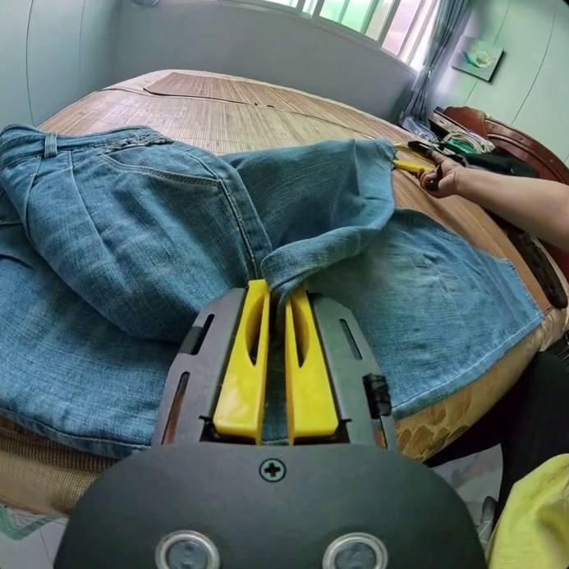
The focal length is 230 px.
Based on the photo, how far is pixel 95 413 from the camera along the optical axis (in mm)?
86

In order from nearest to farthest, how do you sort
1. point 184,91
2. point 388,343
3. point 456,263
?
point 388,343, point 456,263, point 184,91

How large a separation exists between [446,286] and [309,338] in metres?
0.273

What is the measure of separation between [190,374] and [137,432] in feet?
0.216

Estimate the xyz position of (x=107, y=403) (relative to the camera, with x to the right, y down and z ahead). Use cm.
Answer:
(-9.5, 6.5, 9.3)

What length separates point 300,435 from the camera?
2.38 inches

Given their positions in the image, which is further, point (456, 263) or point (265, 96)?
point (265, 96)

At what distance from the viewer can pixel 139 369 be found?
0.377ft

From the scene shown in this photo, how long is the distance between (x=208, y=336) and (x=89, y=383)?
8.9cm

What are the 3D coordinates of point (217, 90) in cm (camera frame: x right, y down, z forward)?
(-22.5, -68.0, 62.2)

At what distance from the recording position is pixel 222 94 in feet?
1.965

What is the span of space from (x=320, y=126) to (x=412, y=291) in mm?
592

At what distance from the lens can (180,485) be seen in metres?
0.038

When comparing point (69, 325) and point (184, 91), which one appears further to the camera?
point (184, 91)

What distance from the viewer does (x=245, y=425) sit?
2.36 inches

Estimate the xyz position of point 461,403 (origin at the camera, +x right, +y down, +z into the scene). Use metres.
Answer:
(0.196, 0.128, 0.191)

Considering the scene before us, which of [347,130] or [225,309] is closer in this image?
[225,309]

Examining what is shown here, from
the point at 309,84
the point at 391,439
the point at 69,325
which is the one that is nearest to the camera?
the point at 391,439

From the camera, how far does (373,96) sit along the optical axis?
5.225 feet

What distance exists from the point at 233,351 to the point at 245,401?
0.069 ft

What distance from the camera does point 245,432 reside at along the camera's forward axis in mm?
59

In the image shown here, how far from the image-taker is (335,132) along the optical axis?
588 mm

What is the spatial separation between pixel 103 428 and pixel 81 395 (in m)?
0.024
